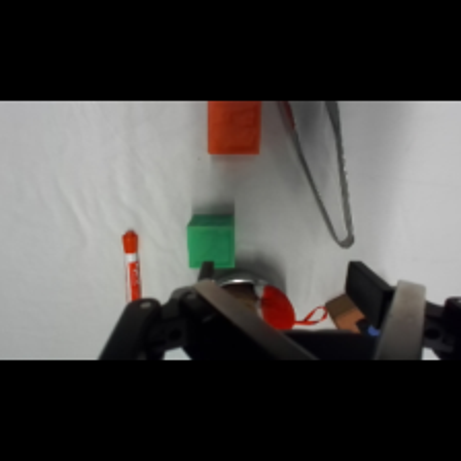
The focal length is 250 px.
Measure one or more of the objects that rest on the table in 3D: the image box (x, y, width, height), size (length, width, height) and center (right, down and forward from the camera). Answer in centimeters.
- green cube: [187, 214, 48, 56], [6.0, 5.5, 5.2], [-2.3, 1.1, 32.3] cm

